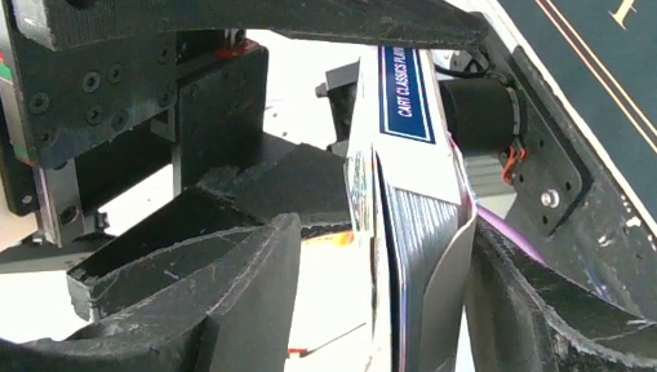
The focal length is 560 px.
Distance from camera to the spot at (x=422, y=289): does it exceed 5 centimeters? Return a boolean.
true
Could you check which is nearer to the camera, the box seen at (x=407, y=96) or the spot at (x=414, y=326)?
the spot at (x=414, y=326)
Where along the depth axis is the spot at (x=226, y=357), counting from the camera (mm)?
85 millimeters
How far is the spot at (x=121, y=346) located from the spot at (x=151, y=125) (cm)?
12.3 centimeters
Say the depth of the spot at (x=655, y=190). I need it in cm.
31.2 centimeters
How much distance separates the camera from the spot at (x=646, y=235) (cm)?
32.2 centimeters
